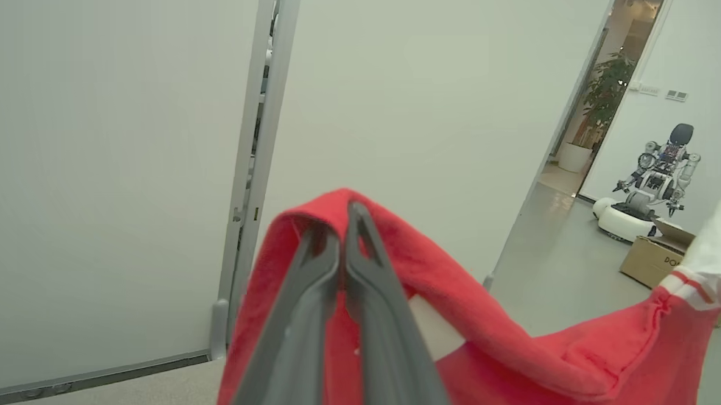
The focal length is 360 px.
Estimate, in the real 3D scene, the distance from the spot at (113, 88) to the spot at (700, 128). (in meters)
Answer: 4.39
Checking: how far is the spot at (367, 289) from the spot at (625, 208), in meters?
Answer: 3.83
I want to know how far the spot at (613, 253) is from the camera. (in meters)
Answer: 2.73
What distance separates the spot at (113, 88) from the camera, in meters?
Answer: 0.59
camera to the spot at (625, 208) distance pls
(in meters)
Answer: 3.18
how much behind the spot at (367, 289) is the spot at (635, 117)
(in meters)
Answer: 3.78
How far off is the spot at (700, 128) from whoever took this picture, in meters?
Answer: 3.28
